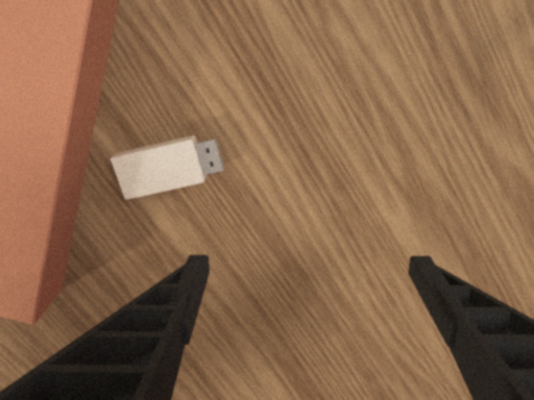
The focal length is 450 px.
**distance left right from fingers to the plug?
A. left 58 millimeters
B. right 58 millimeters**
A

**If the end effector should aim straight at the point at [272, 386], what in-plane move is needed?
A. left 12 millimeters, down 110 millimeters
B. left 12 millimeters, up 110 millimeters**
A

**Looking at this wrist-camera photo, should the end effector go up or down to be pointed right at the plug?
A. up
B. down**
A

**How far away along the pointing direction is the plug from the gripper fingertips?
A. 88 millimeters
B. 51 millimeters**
B

